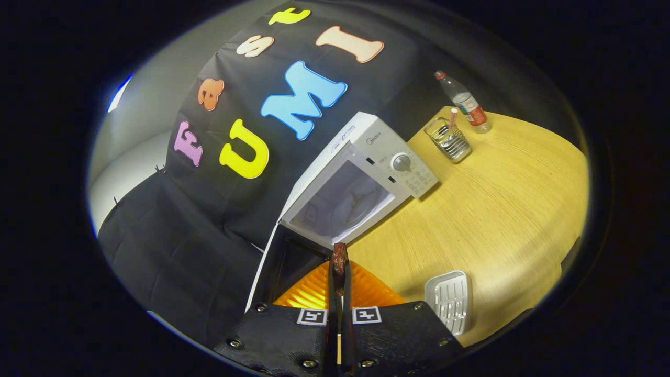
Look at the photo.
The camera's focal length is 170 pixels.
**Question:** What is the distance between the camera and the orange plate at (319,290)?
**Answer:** roughly 9.0 cm

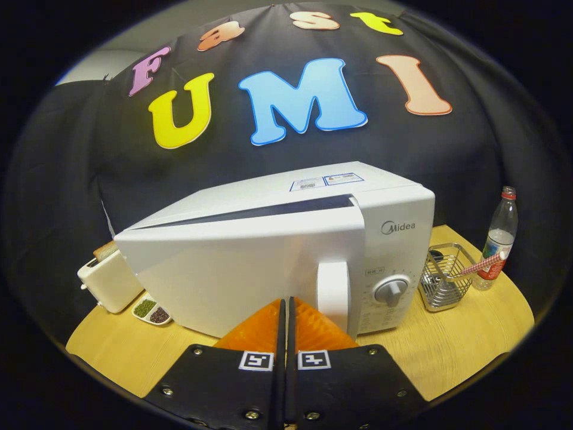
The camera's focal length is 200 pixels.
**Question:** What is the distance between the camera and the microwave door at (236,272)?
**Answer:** roughly 15.4 cm

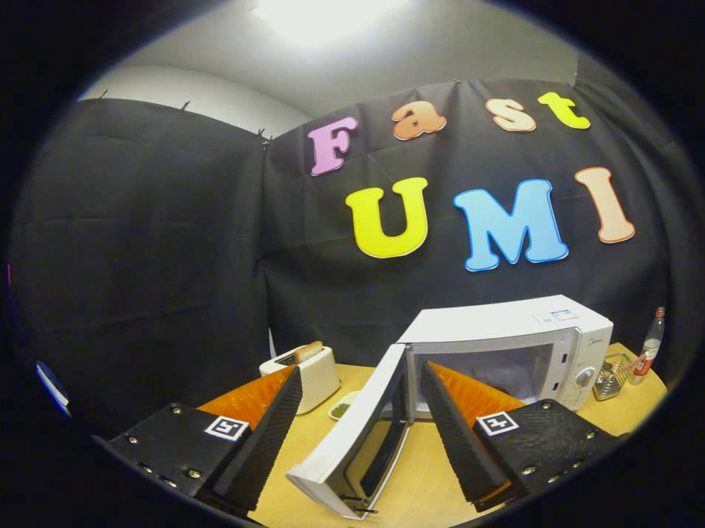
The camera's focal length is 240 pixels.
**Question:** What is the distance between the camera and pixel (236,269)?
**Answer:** roughly 91.9 cm

